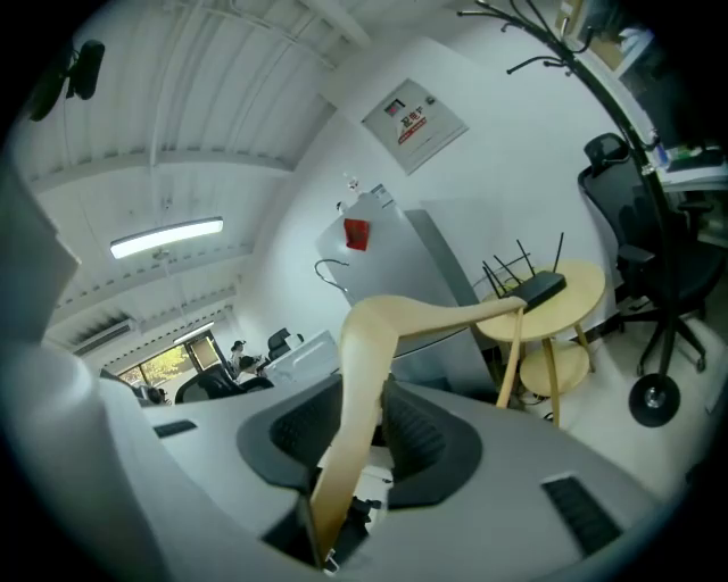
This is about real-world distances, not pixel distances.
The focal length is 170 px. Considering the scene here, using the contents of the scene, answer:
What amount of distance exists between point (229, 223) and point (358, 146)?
2.150 meters

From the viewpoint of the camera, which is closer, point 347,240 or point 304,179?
point 347,240

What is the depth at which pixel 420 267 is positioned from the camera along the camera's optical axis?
0.791 m

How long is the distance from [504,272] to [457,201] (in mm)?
504

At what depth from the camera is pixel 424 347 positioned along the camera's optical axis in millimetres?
872

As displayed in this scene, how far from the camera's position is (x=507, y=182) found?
0.688 meters

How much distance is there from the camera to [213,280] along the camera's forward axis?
303.8 centimetres

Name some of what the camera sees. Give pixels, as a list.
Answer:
- hanger (373, 362)

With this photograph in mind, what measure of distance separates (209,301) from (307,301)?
3.241m

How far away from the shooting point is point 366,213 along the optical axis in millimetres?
830

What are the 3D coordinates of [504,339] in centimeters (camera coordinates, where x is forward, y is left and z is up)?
(49.4, -51.3, -18.3)

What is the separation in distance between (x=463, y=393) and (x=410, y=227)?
993 millimetres

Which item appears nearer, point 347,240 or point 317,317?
point 347,240

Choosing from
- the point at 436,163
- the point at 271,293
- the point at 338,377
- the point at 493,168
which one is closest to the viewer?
the point at 338,377

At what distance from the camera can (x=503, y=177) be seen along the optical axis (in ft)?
2.273

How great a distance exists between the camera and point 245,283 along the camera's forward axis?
3394 mm

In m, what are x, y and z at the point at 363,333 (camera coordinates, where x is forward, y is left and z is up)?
(0.123, -0.002, -0.033)

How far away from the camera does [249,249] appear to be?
2.819 m
